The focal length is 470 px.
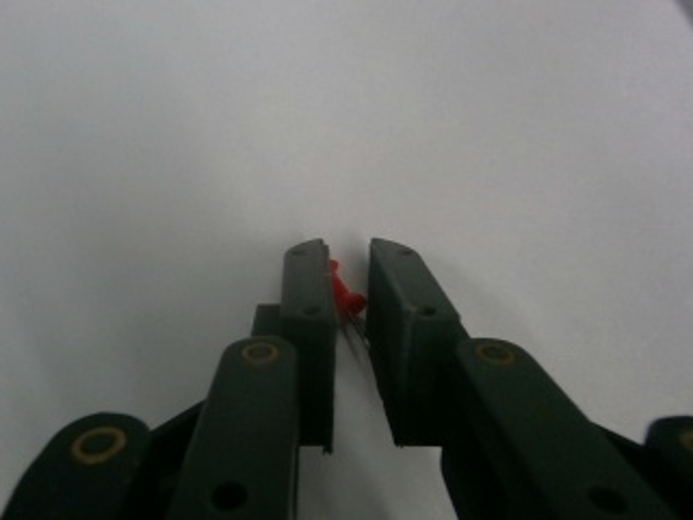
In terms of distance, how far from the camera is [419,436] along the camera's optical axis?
0.078m

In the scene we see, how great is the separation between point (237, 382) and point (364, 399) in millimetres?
45

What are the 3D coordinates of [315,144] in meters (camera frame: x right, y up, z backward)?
(-0.008, 0.029, -0.118)

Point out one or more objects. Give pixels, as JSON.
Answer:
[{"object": "red pushpin", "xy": [343, 295]}]

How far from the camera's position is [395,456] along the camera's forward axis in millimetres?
108

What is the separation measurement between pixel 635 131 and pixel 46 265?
5.89 inches

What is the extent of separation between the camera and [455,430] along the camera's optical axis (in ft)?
0.235

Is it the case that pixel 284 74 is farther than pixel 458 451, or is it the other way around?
pixel 284 74

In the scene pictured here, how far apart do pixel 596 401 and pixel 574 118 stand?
0.224 ft

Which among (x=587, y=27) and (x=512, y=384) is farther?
(x=587, y=27)

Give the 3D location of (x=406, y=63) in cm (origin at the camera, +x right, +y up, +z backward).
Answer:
(1.5, 5.0, -12.2)

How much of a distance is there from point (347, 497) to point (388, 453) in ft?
0.044

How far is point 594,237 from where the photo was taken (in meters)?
0.118

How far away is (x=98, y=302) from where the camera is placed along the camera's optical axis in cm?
11.0

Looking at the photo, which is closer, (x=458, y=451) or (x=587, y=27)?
(x=458, y=451)

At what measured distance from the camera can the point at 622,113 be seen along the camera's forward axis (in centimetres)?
12.2

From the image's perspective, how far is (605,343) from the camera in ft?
0.375

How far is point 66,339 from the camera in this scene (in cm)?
10.8
